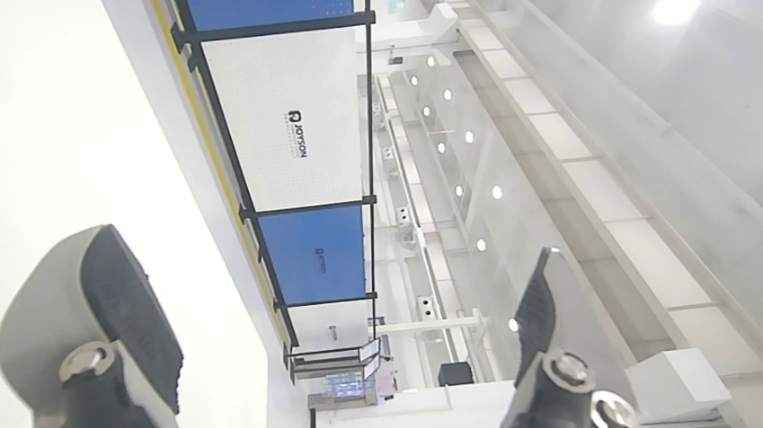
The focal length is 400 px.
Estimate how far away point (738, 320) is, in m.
2.981
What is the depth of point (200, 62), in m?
2.085
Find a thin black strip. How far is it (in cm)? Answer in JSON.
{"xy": [355, 19], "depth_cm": 207.1}
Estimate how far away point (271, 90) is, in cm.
218.5
